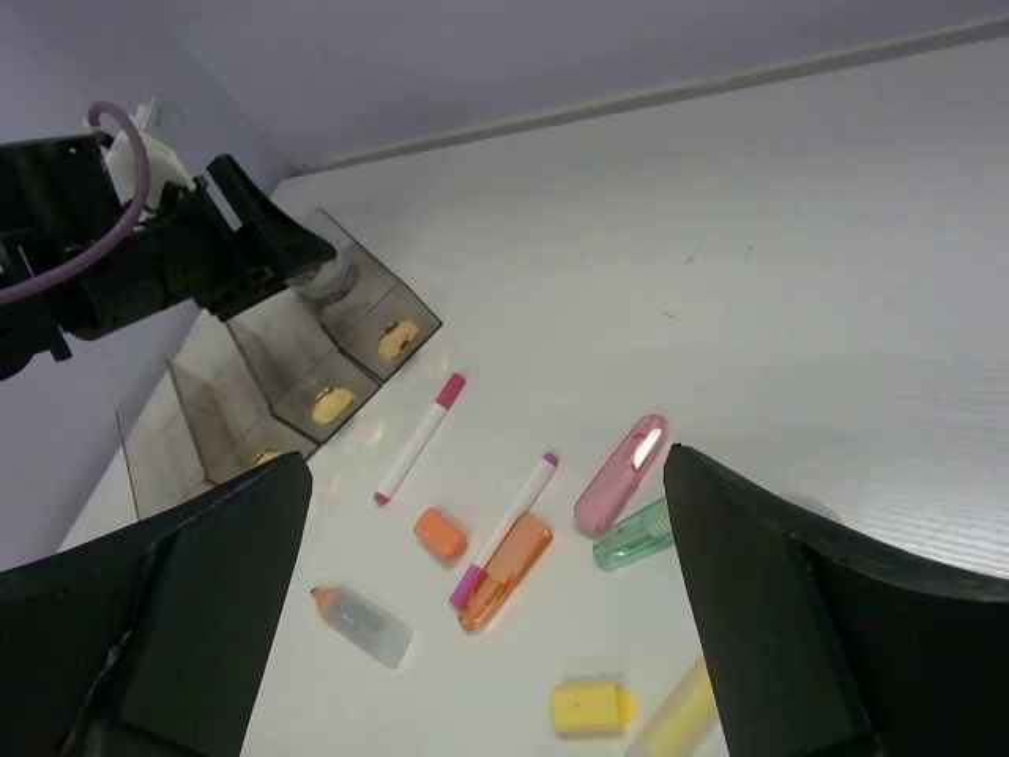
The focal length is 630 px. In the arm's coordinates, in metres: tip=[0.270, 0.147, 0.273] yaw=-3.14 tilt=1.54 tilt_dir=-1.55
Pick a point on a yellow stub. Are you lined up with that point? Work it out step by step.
Yellow stub: pixel (584, 708)
Going straight down, the gripper lands at: (727, 679)
Gap right in the image ~ -0.075 m
Gap up in the image ~ -0.010 m
Image right, in the arm's axes = (cos(yaw), sin(yaw)) = (cos(-3.14), sin(-3.14)) = (-1.000, -0.002)
Image up, in the arm's axes = (-sin(yaw), cos(yaw)) = (0.002, -1.000)
Move = gap right * image right + gap up * image up = -0.075 * (-1.000, -0.002) + (-0.010) * (0.002, -1.000) = (0.075, 0.010) m
Target = tip + move = (0.270, 0.147) + (0.075, 0.010) = (0.345, 0.157) m
Length of the move = sqrt(0.075**2 + 0.010**2) = 0.076 m
Lined up (within 0.02 m)? 0.076 >= 0.02, so no
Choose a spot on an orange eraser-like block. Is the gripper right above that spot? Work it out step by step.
Orange eraser-like block: pixel (435, 529)
Going straight down, the gripper lands at: (727, 679)
Gap right in the image ~ -0.177 m
Gap up in the image ~ 0.114 m
Image right, in the arm's axes = (cos(yaw), sin(yaw)) = (cos(-3.14), sin(-3.14)) = (-1.000, -0.002)
Image up, in the arm's axes = (-sin(yaw), cos(yaw)) = (0.002, -1.000)
Move = gap right * image right + gap up * image up = -0.177 * (-1.000, -0.002) + 0.114 * (0.002, -1.000) = (0.177, -0.114) m
Target = tip + move = (0.270, 0.147) + (0.177, -0.114) = (0.447, 0.033) m
Length of the move = sqrt(0.177**2 + (-0.114)**2) = 0.211 m
Lined up (within 0.02 m)? 0.211 >= 0.02, so no
